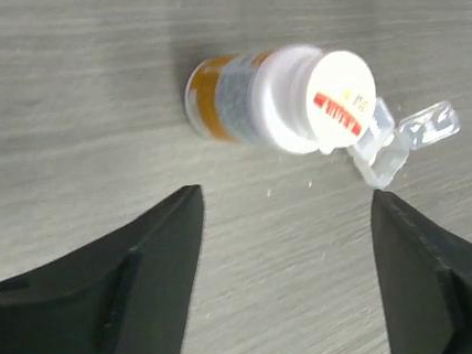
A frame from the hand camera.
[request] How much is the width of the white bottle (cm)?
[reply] 4.5 centimetres.
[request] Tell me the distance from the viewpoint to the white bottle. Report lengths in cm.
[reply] 20.1 centimetres.
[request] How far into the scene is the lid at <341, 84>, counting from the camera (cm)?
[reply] 20.0 centimetres.
